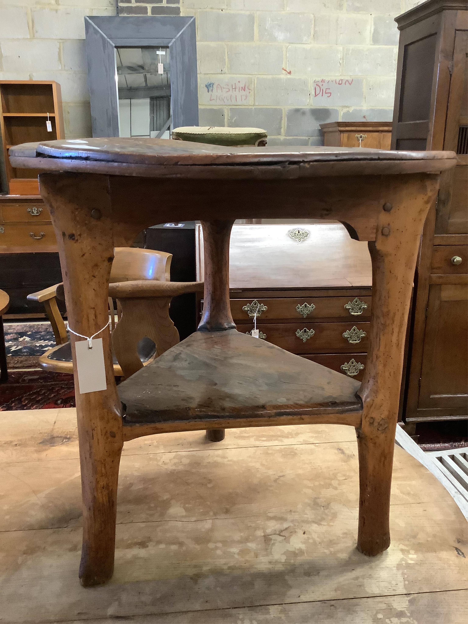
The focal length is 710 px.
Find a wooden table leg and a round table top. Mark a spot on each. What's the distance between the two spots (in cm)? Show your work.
Wooden table leg: at (87, 320), depth ≈ 100.1 cm
Round table top: at (218, 160), depth ≈ 87.1 cm
Offset across the image ≈ 27.3 cm
Depth offset = 100.1 − 87.1 = 13.0 cm
Straight-line distance = √(offset across the image² + depth offset²) = √(27.3² + 13.0²) = 30.2 cm
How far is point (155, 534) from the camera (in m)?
1.20
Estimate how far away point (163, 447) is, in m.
1.48
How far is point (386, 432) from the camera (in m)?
1.10
